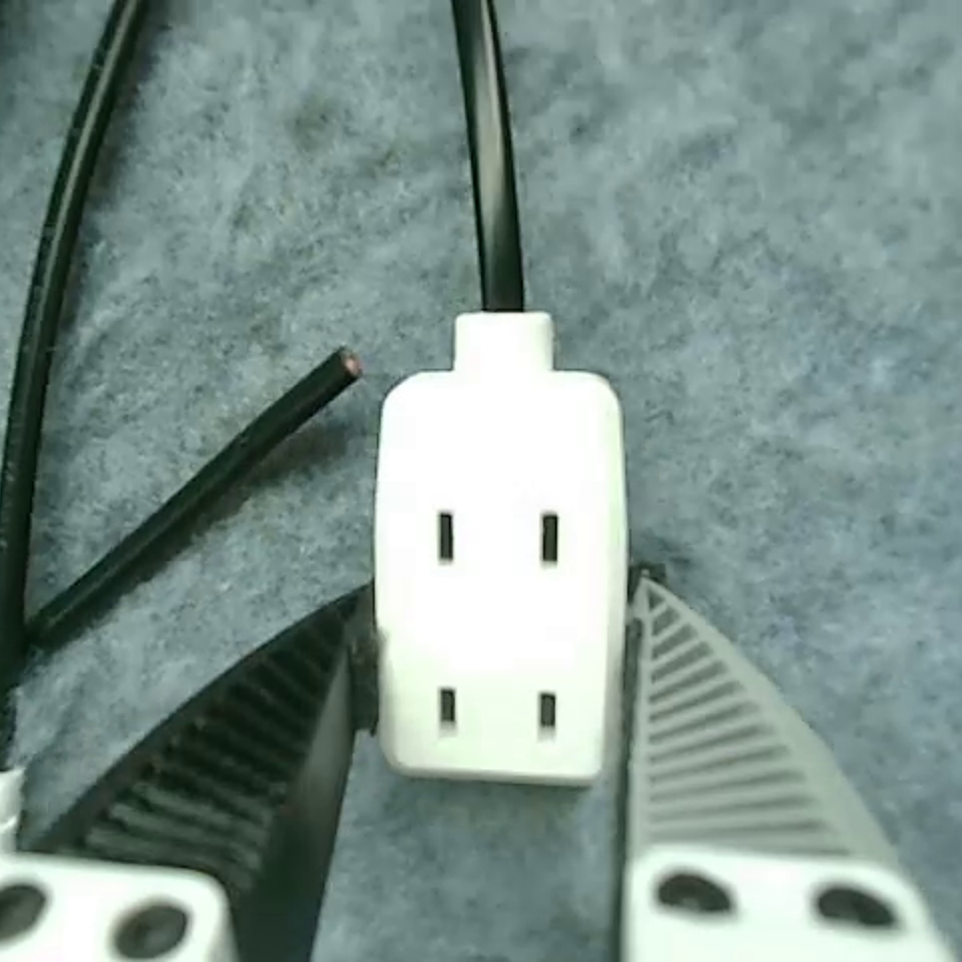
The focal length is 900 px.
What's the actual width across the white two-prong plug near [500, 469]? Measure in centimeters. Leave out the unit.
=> 3.0
